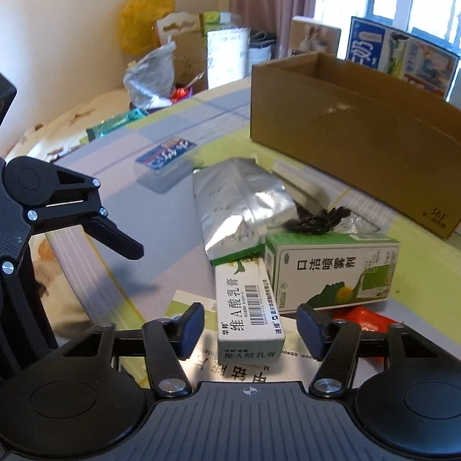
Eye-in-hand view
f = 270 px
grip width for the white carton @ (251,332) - 33 mm
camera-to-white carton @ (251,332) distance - 130 mm
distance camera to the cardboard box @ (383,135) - 266 mm
